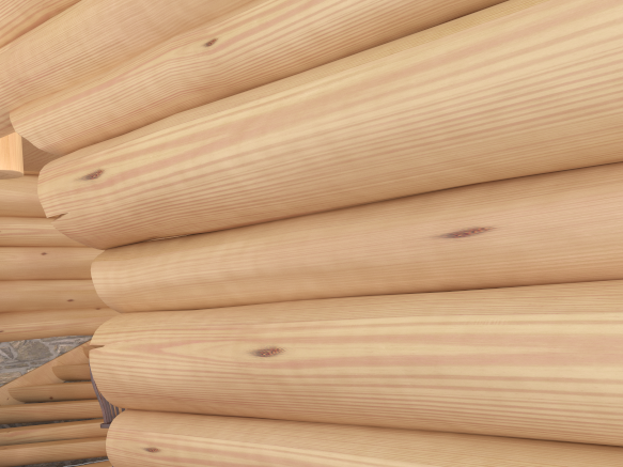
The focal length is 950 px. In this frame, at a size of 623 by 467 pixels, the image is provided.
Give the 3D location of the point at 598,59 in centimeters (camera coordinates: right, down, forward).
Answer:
(71, -43, 238)

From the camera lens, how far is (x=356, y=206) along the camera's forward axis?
336cm

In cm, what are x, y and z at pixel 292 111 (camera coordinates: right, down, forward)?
(-7, -41, 328)

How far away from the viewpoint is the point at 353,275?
3277 millimetres

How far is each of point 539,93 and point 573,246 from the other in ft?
1.39

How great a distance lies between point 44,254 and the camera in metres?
10.3

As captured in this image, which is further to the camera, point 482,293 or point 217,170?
point 217,170

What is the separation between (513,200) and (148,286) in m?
2.00

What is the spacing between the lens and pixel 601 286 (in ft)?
8.33

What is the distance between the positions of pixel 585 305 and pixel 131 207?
223 cm

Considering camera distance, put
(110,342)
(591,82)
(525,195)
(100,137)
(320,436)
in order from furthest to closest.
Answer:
(100,137)
(110,342)
(320,436)
(525,195)
(591,82)

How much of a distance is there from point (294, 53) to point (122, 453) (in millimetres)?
1985

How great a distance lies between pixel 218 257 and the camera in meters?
3.84

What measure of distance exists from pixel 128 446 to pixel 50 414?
574cm

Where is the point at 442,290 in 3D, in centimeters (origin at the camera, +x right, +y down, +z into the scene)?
(43, 18, 306)

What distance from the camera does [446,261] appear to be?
2.94 m

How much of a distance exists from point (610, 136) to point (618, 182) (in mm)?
128

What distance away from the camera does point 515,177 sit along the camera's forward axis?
2866mm

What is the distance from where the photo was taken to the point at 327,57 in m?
3.40

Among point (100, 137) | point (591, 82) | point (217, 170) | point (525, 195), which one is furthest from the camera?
point (100, 137)

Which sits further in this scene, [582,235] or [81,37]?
[81,37]

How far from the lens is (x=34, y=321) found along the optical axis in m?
10.1

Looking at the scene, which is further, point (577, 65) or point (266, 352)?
point (266, 352)
